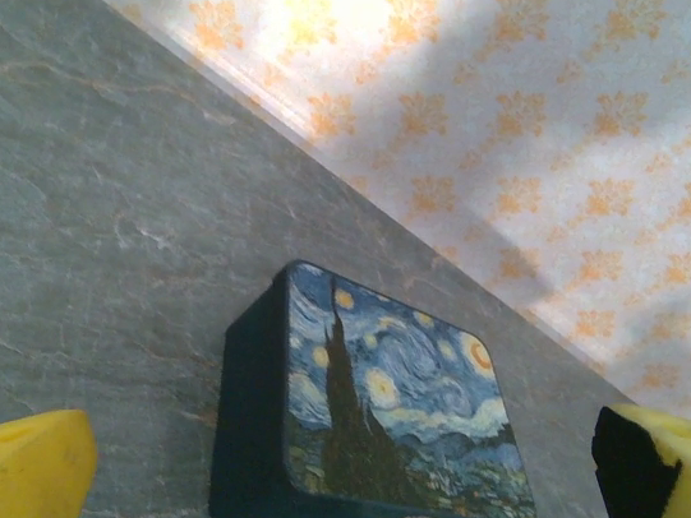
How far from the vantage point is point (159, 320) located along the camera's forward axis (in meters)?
0.296

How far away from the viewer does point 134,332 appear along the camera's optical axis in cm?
28.2

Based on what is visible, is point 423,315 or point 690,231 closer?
point 423,315

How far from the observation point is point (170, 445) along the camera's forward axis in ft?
0.849

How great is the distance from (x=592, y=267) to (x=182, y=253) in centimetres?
48.3

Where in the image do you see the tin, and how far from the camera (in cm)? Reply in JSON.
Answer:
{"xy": [381, 406], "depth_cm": 26.3}

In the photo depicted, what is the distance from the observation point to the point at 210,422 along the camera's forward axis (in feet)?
0.919

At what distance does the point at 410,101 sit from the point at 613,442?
0.458 m

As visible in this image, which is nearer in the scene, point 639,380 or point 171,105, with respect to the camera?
point 171,105

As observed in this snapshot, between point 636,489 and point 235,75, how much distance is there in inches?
19.89

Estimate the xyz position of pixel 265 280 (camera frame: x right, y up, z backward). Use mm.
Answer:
(-60, -15, -372)

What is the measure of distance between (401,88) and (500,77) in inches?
3.71

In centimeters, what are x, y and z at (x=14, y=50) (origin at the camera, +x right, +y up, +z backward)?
(-23.5, 14.8, -34.5)

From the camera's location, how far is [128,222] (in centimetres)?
32.3

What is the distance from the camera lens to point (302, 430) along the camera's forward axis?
22.4 cm

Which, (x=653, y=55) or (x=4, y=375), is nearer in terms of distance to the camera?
(x=4, y=375)

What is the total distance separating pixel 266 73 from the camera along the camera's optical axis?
0.502 m

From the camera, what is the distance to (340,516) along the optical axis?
0.782 ft
